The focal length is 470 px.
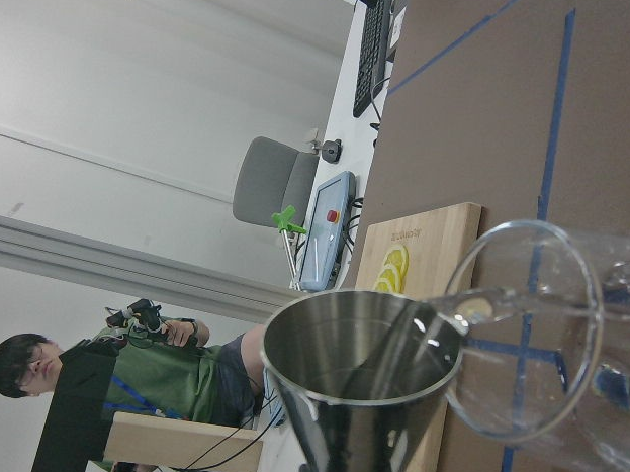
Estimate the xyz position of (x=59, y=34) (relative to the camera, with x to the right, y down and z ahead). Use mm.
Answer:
(-1322, -1040, 2435)

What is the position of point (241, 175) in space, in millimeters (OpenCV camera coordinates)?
(-359, -295, 2293)

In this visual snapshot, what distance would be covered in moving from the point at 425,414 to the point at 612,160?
0.938 feet

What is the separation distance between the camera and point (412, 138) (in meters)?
0.68

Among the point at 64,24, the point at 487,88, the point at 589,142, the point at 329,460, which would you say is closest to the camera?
the point at 329,460

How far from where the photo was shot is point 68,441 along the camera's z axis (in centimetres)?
113.0

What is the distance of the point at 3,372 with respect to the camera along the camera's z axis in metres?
1.51

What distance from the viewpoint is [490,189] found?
0.48 meters

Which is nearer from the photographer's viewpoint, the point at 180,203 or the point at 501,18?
the point at 501,18

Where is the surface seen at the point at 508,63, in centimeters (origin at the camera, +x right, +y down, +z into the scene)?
(20.8, -18.6, 50.4)

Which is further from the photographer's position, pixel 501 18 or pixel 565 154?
pixel 501 18

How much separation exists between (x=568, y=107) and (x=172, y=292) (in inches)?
20.52

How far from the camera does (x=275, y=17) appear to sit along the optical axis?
241.1 cm

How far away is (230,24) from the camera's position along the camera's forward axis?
7.915 feet

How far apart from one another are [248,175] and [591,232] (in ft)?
6.67

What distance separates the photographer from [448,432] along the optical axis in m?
0.44

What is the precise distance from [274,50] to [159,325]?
1769mm

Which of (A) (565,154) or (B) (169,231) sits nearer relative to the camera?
(A) (565,154)

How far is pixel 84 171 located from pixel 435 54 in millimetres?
2190

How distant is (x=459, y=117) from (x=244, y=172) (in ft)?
5.91

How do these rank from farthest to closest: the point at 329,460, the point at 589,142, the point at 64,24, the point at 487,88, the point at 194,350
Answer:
the point at 64,24, the point at 194,350, the point at 487,88, the point at 589,142, the point at 329,460

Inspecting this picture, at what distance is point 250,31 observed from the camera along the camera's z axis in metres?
2.45

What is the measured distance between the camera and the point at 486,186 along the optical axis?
0.48m
